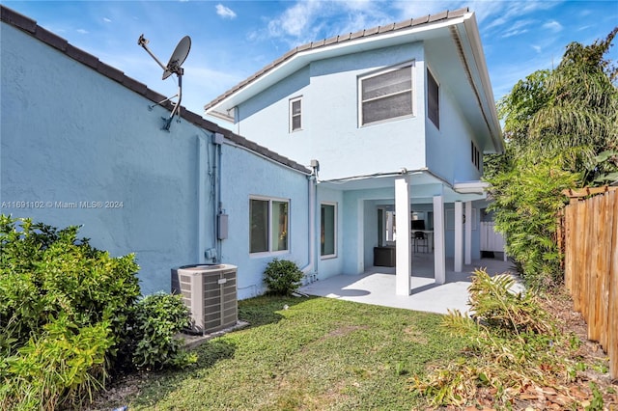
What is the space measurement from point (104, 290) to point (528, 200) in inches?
351

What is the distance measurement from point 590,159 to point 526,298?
7.16m

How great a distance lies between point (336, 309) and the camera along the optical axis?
7.45m

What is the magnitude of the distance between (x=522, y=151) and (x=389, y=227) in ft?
43.6

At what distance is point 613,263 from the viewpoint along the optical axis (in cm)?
357

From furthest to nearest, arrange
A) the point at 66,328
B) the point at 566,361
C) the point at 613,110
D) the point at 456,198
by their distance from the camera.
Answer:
1. the point at 456,198
2. the point at 613,110
3. the point at 566,361
4. the point at 66,328

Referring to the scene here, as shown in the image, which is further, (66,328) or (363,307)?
(363,307)

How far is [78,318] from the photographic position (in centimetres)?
354

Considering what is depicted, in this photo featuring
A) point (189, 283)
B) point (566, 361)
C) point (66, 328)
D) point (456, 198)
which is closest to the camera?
point (66, 328)

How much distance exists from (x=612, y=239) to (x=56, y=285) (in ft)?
21.4

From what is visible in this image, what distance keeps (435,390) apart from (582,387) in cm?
161

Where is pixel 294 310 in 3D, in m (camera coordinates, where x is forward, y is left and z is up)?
(7.38, 0.33, -2.48)

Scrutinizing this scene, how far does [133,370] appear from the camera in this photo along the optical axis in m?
4.21

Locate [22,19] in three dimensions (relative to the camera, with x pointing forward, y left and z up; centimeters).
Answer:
(462, 424, 275)

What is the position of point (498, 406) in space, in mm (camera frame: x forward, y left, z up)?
(3223, -1959, -2079)

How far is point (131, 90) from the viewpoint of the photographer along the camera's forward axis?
602 centimetres

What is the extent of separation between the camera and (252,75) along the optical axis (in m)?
11.9

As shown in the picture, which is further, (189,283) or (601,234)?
(189,283)

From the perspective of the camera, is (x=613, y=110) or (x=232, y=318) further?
(x=613, y=110)

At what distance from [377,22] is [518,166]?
647 centimetres

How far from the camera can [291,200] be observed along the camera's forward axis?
32.9ft

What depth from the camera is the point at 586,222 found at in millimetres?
5312

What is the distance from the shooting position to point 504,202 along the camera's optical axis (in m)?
8.81
